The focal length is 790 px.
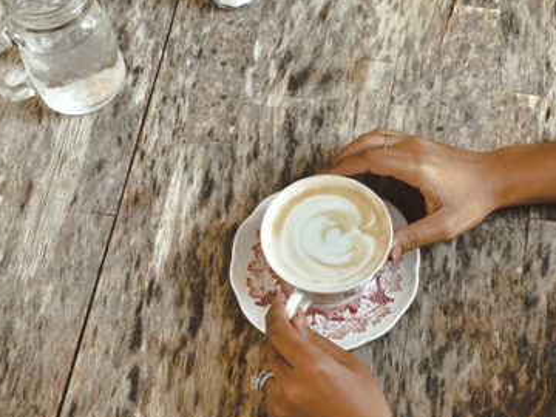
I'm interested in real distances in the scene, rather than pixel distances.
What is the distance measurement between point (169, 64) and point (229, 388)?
44 cm

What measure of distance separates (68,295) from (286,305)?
0.25 metres

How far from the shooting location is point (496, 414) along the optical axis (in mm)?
823

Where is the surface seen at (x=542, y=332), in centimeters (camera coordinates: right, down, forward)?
(29, 14, 86)

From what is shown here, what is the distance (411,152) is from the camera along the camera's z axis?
917mm

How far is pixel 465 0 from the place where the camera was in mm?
1059

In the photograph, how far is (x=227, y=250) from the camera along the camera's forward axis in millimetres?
925

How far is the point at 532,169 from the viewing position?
911 mm

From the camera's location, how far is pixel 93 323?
89cm

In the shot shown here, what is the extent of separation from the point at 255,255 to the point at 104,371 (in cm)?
21

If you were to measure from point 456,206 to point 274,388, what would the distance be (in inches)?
11.2

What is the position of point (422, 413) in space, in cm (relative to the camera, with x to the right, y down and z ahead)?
(15, 22, 83)

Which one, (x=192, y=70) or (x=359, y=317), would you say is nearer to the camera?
(x=359, y=317)

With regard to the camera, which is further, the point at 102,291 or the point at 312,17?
the point at 312,17

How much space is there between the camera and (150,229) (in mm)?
939

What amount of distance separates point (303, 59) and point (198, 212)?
0.83 ft

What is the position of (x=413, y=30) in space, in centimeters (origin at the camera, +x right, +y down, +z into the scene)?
(18, -24, 105)

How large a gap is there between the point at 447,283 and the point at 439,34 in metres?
0.35

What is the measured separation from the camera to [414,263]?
89 centimetres

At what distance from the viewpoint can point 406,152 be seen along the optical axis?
0.92 meters
